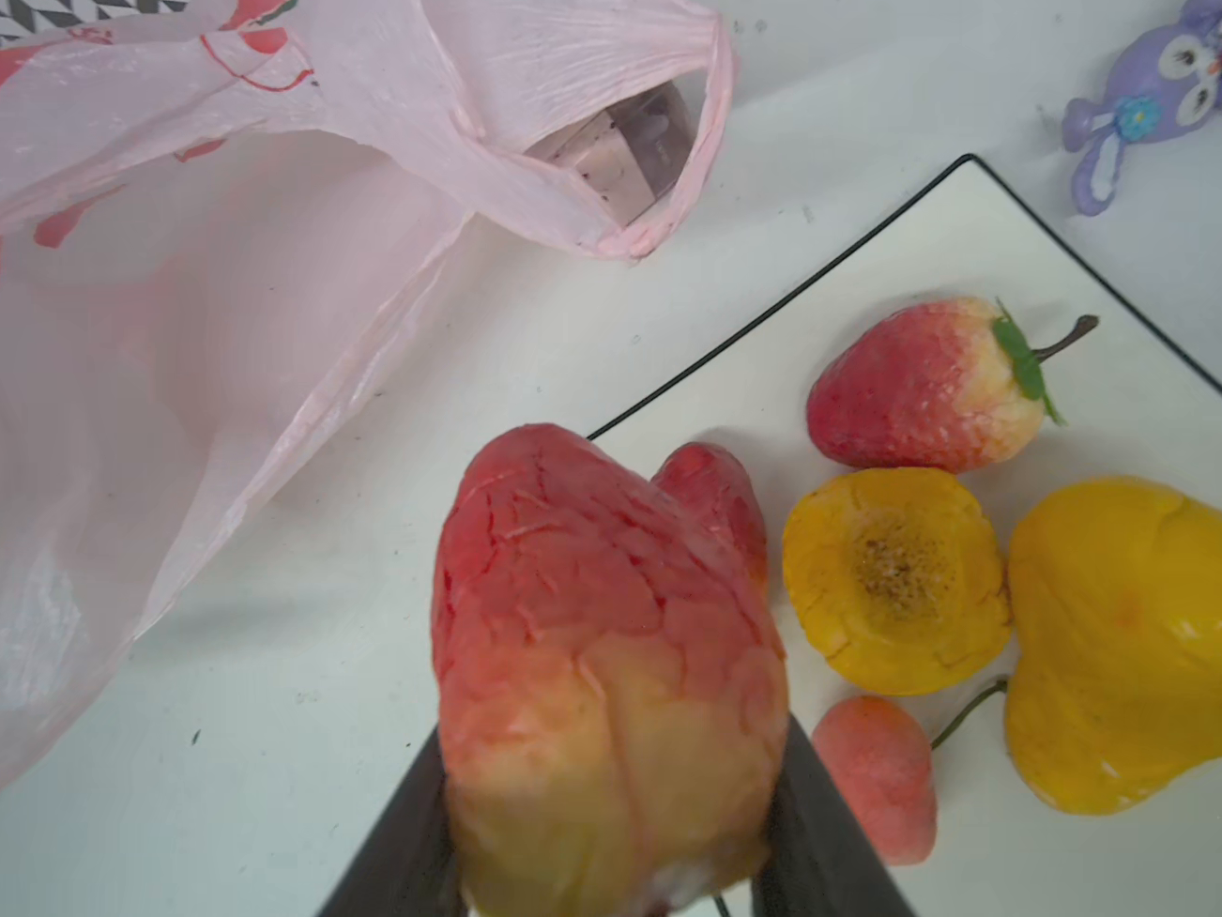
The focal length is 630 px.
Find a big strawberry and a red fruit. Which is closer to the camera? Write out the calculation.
Big strawberry: at (602, 659), depth ~ 7.2 cm
Red fruit: at (714, 485), depth ~ 22.7 cm
Compare the depths: 7.2 < 22.7
Closer: big strawberry
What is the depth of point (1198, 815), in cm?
16.7
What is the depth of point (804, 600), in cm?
18.8
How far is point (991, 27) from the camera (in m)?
0.271
